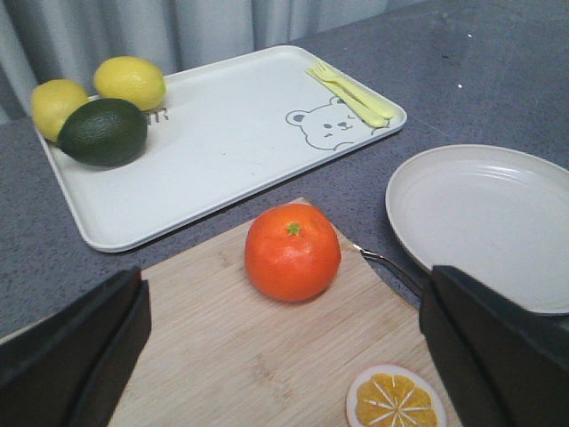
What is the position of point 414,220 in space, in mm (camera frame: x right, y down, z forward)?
(118, 24, 399)

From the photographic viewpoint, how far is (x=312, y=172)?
459 millimetres

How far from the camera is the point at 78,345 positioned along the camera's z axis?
7.7 centimetres

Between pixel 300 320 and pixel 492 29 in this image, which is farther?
pixel 492 29

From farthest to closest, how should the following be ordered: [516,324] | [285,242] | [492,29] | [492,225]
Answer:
[492,29] → [492,225] → [285,242] → [516,324]

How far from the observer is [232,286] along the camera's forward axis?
0.333 metres

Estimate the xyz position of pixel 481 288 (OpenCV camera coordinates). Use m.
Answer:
(0.040, 0.019, 0.088)

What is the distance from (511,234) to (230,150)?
28.9 centimetres

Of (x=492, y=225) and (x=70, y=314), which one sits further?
(x=492, y=225)

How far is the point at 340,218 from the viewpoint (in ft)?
1.333

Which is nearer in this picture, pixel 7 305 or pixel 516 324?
pixel 516 324

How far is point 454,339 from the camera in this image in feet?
0.301

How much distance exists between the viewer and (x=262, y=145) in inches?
19.23

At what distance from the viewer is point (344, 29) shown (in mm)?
748

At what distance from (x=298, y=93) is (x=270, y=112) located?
5.8 centimetres

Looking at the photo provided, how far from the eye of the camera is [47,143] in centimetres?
48.4

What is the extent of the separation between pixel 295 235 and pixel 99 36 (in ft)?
1.450

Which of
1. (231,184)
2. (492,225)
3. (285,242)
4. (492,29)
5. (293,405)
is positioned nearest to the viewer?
(293,405)

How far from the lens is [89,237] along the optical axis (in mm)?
375

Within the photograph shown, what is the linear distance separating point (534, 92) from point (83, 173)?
1.857 ft

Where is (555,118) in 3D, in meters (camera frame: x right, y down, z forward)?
(0.328, -0.091, 0.535)

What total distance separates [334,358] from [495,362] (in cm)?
22.6

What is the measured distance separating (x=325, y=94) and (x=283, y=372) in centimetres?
38.5
